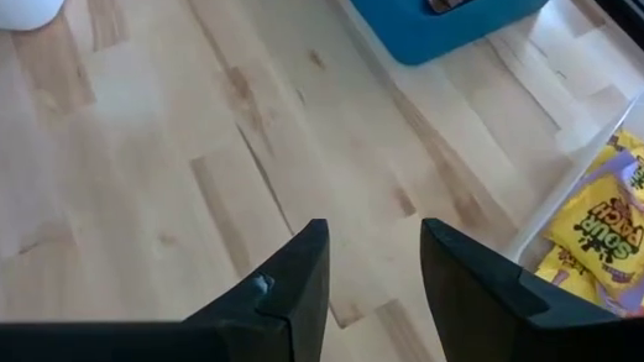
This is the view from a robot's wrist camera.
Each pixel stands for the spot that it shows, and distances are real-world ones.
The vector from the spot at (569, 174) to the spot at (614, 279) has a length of 3.0 inches.
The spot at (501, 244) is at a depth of 11.1 inches.
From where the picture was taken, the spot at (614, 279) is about 9.3 inches away.
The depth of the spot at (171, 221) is 11.3 inches.
